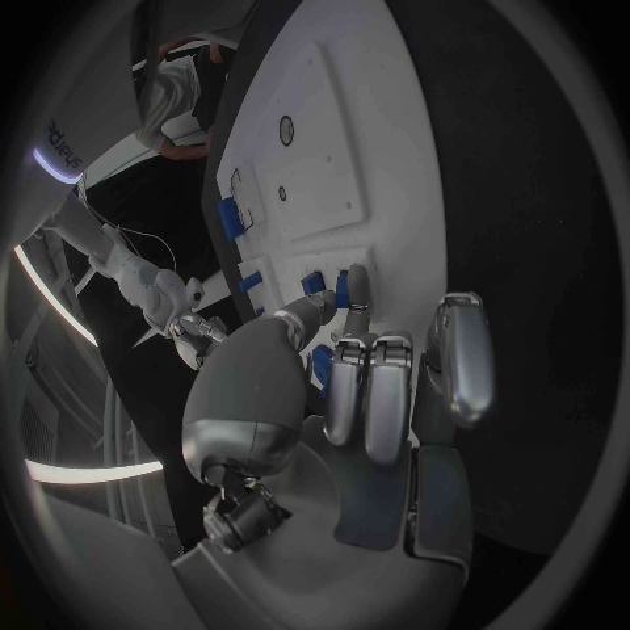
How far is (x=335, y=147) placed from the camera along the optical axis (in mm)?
95

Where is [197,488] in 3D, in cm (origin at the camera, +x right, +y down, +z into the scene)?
(-84.3, 95.5, 84.2)

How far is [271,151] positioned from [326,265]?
0.354 ft

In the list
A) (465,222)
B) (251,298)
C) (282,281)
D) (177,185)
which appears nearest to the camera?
(465,222)

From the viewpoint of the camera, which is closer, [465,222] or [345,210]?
[465,222]

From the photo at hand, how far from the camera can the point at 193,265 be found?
124.6cm

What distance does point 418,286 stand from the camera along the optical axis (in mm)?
105

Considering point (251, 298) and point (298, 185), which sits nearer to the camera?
point (298, 185)

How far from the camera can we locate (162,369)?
3.210 ft

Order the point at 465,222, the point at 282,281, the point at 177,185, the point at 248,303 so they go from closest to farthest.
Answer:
1. the point at 465,222
2. the point at 282,281
3. the point at 248,303
4. the point at 177,185

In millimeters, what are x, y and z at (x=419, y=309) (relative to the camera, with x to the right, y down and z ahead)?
(70, -5, 111)

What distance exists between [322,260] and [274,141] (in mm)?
103

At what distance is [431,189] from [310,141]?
8.8 centimetres

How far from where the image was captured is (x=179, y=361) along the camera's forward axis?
106.4 centimetres

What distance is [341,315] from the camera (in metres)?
0.182

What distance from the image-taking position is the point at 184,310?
1.096 feet

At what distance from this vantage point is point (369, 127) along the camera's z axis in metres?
0.081

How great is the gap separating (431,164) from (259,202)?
19.8cm

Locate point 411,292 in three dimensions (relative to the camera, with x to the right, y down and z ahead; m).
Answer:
(0.063, -0.014, 0.111)

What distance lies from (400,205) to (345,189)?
0.122 ft

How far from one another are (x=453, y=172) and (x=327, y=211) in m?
0.089

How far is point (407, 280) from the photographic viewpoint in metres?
0.109

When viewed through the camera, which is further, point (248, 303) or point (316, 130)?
point (248, 303)
